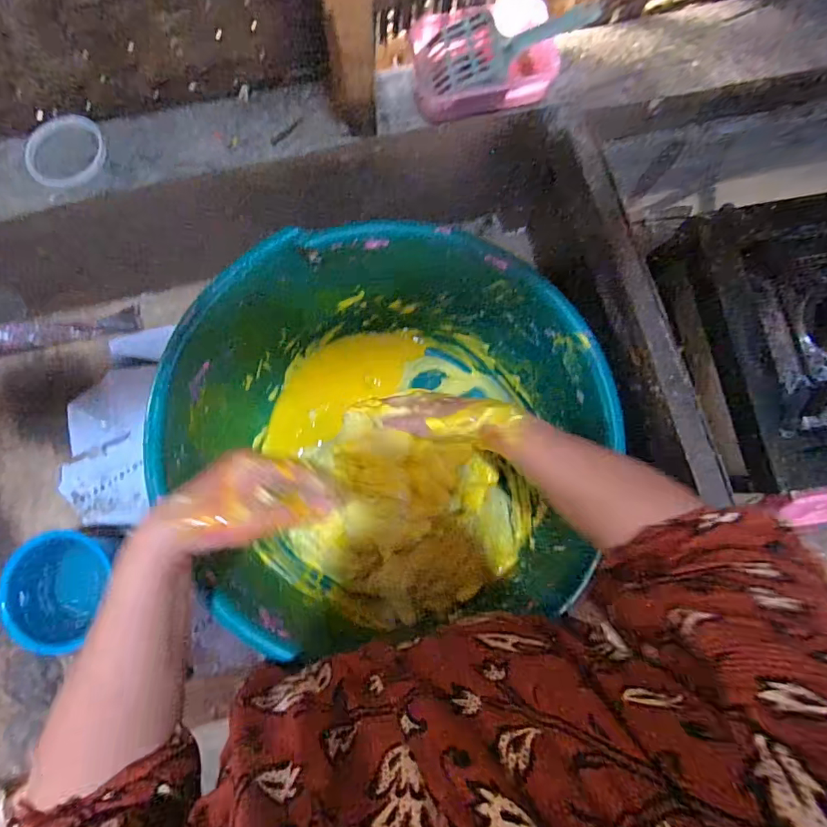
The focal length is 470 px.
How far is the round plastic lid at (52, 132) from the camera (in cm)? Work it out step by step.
Opposite edges: (23, 152), (107, 152)
True span ≈ 9.9 cm
Span in the image = 107 − 23 = 84 px
Depth = focal length × true span / span in the image = 470 × 9.9 / 84 = 55.4 cm
